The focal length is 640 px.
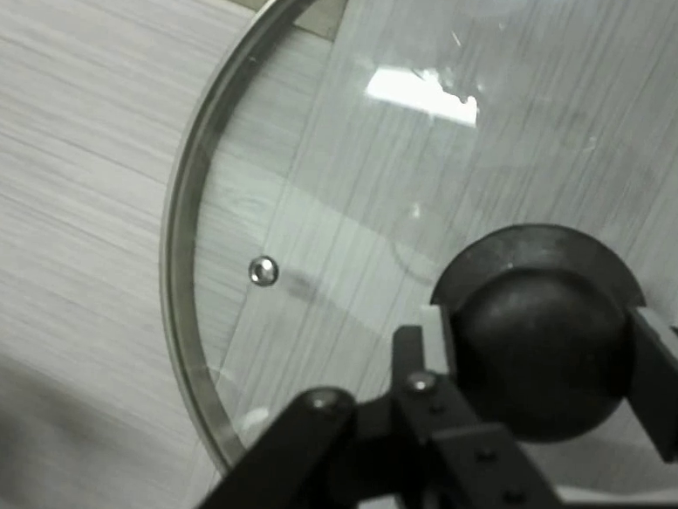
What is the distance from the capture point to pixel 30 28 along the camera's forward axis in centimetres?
24.1

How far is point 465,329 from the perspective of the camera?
157 millimetres

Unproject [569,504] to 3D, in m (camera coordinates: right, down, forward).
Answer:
(0.034, 0.037, 0.090)

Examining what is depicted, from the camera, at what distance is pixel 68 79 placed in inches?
9.47

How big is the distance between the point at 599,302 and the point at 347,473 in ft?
0.25

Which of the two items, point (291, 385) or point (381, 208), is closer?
point (381, 208)

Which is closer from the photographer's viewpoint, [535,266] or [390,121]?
[535,266]

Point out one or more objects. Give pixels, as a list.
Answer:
- glass (380, 179)

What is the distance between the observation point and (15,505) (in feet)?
0.94

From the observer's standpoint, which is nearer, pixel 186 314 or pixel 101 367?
pixel 186 314

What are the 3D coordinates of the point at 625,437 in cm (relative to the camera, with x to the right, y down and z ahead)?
(9.8, 6.3, 20.7)

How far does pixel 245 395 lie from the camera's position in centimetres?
24.4

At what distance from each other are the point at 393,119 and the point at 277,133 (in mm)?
40

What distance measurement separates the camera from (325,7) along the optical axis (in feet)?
0.69

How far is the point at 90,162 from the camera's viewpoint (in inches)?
9.63

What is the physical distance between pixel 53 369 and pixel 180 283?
2.89 inches

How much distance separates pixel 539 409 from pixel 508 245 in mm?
44

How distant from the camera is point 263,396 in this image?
0.796ft
